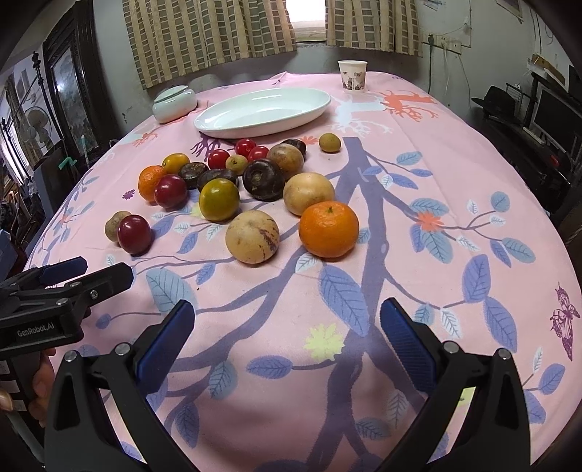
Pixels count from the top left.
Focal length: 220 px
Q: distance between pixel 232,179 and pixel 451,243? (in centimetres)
21.7 centimetres
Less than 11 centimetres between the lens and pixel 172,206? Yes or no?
no
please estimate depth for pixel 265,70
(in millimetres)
929 millimetres
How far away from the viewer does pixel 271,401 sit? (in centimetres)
10.3 centimetres
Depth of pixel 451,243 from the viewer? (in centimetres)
15.0 centimetres
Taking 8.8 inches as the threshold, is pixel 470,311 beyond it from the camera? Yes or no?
no
